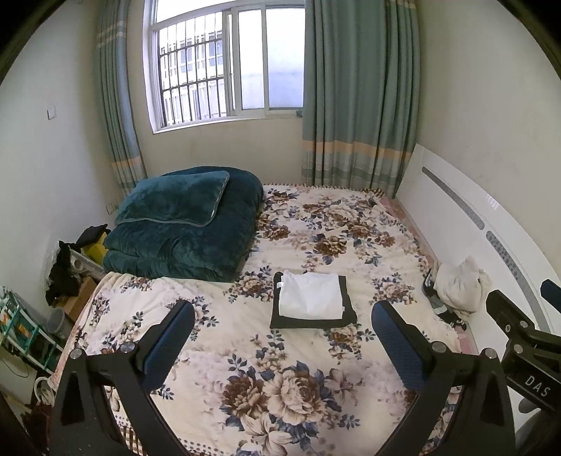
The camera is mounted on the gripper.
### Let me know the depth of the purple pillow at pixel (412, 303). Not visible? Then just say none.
none

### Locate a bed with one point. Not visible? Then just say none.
(245, 336)

